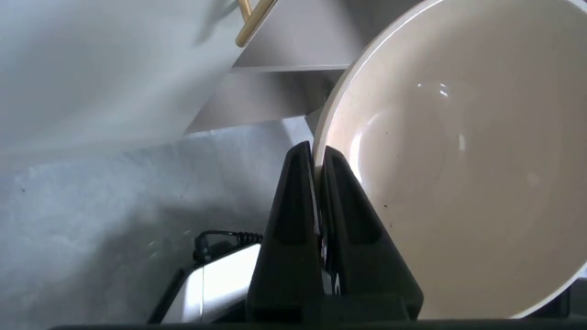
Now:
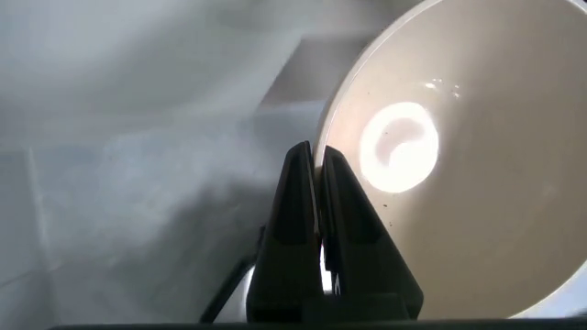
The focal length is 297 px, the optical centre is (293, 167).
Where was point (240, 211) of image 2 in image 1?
[170, 232]
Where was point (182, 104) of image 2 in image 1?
[118, 130]
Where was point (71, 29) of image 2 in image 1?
[50, 69]
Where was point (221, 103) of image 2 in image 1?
[154, 129]
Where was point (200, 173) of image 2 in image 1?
[127, 199]
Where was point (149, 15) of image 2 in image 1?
[117, 60]
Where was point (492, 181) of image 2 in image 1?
hidden
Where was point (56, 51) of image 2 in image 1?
[27, 84]
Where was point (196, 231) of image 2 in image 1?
[125, 257]
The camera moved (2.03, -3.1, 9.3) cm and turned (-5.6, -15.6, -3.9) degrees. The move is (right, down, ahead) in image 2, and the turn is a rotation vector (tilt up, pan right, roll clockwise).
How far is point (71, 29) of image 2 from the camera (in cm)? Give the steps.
Match in image 1: (50, 69)
Lens distortion: too large to triangulate
Estimated depth ≈ 19.9 cm
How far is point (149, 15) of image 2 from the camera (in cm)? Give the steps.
Match in image 1: (117, 60)
Lens distortion: small
With the camera's turn undone = (117, 60) rotated by (5.6, 15.6, 3.9) degrees = (216, 31)
Disparity in x = 216 − 149 = 67 px
Pixels from centre = 216 − 293 = -77 px
Depth = (focal length × move right − pixels from centre × move ahead) ÷ disparity = (297 × 2.03 − (-77) × 9.3) ÷ 67 = (602.91 − (-716.1)) ÷ 67 = 1319.01 ÷ 67 = 19.7 cm
